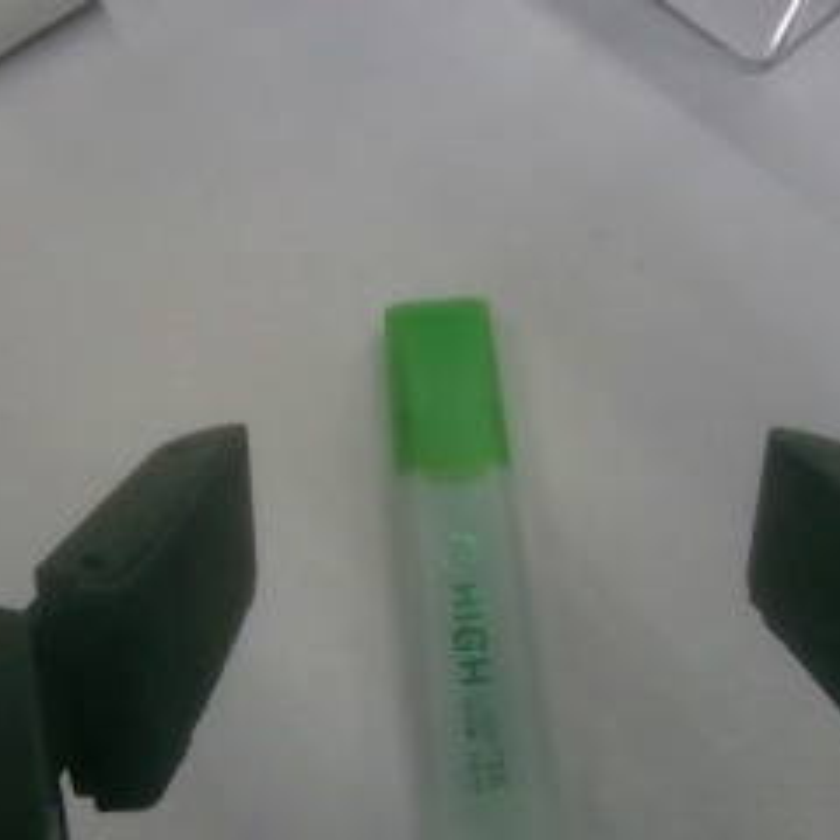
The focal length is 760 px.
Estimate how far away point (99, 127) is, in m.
0.199
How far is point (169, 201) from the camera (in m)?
0.191
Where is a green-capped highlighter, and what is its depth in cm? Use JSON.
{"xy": [488, 764], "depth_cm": 13.1}
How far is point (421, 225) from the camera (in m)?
0.189
